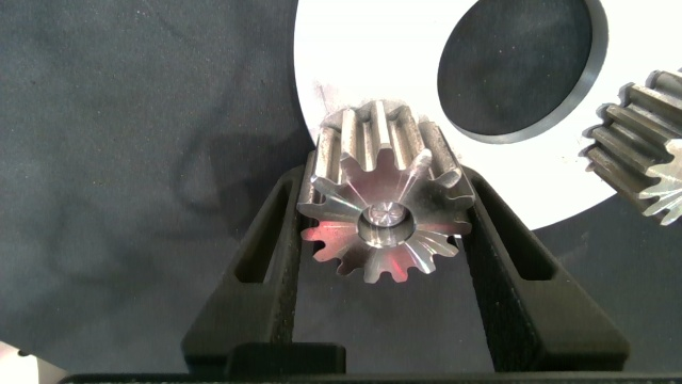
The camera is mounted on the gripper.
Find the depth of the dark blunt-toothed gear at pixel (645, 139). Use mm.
Looks like 101 mm.
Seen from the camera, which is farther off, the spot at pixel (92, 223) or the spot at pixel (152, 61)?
The more distant is the spot at pixel (92, 223).
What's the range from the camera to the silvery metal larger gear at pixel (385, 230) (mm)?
Somewhere near 105 mm.
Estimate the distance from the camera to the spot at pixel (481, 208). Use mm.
It's about 98 mm away.
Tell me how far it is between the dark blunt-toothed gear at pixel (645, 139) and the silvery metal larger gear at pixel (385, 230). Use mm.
roughly 81 mm
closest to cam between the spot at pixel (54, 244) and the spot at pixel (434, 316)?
The spot at pixel (54, 244) is nearer.
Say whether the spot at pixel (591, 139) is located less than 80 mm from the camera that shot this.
no
